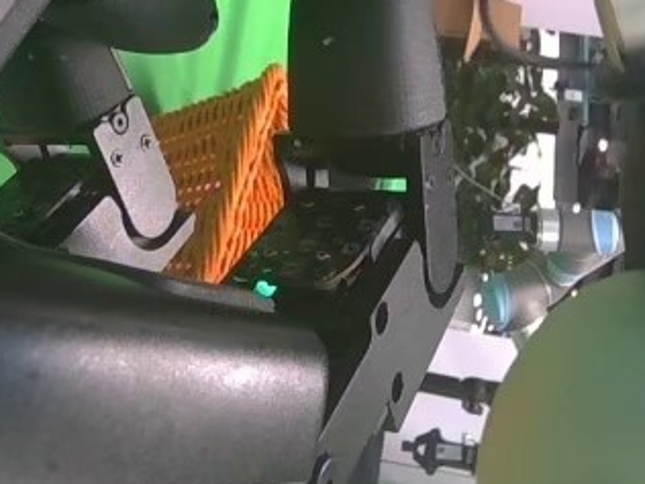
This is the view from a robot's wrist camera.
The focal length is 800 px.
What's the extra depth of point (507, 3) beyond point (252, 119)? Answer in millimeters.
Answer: 2175
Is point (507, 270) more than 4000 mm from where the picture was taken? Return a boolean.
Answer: False
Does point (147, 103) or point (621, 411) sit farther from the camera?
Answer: point (147, 103)
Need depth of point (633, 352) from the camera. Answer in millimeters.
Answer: 293
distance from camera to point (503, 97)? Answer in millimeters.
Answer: 4669
